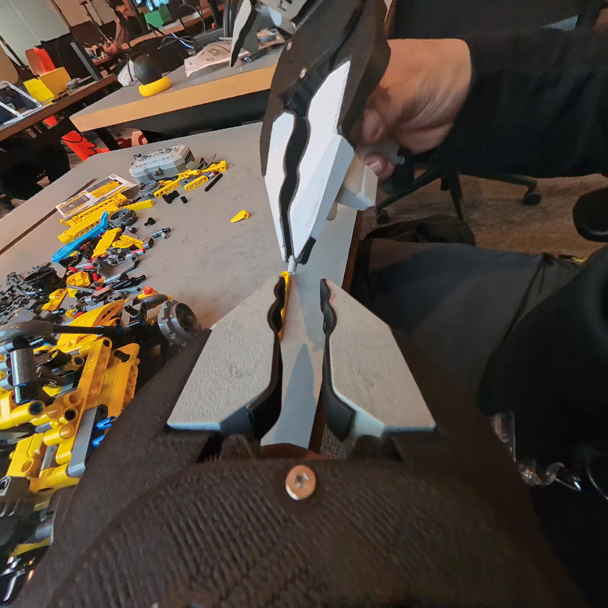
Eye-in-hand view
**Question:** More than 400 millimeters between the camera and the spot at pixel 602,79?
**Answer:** no

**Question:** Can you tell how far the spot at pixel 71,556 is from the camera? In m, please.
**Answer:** 0.044 meters

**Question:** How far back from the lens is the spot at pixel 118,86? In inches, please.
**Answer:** 80.3 inches

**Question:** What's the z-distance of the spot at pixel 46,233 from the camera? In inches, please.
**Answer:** 17.3 inches

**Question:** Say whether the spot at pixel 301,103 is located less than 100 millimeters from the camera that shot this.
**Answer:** no

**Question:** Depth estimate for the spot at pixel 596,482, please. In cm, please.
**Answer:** 10.9 centimeters

